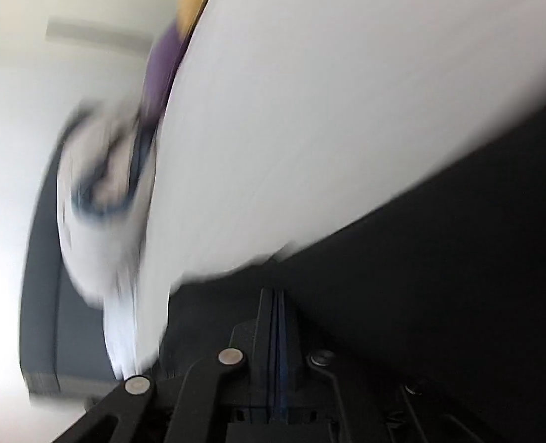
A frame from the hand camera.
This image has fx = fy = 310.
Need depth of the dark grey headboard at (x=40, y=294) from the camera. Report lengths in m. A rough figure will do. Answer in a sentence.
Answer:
The range from the camera to the dark grey headboard at (x=40, y=294) is 1.3 m.
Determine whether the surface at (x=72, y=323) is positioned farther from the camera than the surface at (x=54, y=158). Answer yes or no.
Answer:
no
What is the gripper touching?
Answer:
Black fabric, it appears.
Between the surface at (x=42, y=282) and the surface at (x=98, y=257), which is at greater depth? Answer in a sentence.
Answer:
Ranking the surface at (x=42, y=282) and the surface at (x=98, y=257) by depth, the farther comes out as the surface at (x=42, y=282).
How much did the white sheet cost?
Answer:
Can't tell from the photo.
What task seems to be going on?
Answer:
Handling fabric, perhaps folding or spreading it.
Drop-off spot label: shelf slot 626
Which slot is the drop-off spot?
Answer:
Shelf slot 626
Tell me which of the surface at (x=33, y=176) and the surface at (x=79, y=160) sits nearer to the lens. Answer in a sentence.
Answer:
For the surface at (x=33, y=176) versus the surface at (x=79, y=160), closer to the camera is the surface at (x=79, y=160).
